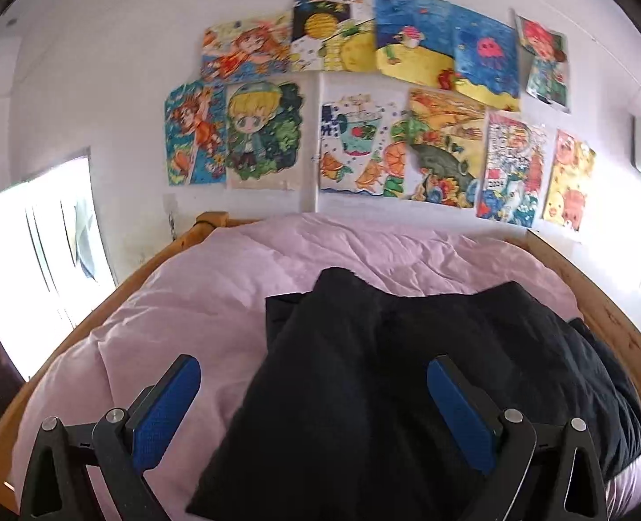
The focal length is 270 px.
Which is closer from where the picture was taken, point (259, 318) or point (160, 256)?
point (259, 318)

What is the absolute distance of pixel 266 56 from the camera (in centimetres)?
64.4

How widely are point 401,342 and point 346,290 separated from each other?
0.07m

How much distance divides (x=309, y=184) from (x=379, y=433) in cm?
76.6

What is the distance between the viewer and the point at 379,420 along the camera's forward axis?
0.14 metres

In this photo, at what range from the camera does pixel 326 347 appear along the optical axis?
0.18 m

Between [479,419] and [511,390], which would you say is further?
[511,390]

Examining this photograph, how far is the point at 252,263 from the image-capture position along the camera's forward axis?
508 millimetres

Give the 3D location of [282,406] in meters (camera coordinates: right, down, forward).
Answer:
(-0.021, 0.081, 0.135)

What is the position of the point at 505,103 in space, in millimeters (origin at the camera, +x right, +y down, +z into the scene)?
(585, -508, 612)

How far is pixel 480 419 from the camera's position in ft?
0.20

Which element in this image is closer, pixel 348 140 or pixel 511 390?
pixel 511 390

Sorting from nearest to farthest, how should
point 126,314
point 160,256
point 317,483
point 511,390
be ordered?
point 317,483
point 511,390
point 126,314
point 160,256

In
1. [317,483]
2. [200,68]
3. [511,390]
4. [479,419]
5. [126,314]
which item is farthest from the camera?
[200,68]

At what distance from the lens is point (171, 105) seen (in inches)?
28.56

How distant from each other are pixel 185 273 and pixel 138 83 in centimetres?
85.1

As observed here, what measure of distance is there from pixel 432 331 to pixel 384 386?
0.216ft

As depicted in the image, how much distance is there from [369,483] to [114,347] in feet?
0.91

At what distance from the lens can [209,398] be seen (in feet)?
0.73

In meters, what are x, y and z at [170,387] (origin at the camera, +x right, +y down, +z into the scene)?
(-0.054, 0.045, 0.079)

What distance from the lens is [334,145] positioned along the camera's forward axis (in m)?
0.76

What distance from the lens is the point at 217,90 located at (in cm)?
70.2

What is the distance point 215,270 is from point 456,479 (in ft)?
1.48
